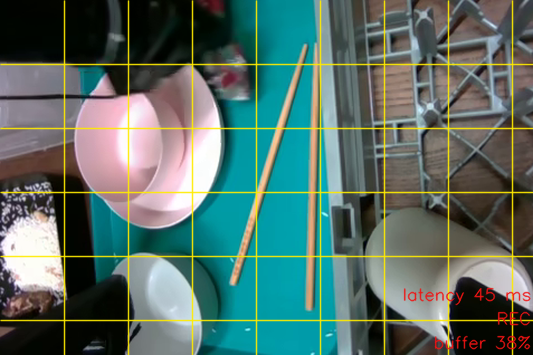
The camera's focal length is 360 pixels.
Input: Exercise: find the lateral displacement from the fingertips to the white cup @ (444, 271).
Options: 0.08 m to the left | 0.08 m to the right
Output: 0.08 m to the right
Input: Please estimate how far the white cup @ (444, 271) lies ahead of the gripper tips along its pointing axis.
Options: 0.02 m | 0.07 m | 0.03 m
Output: 0.07 m
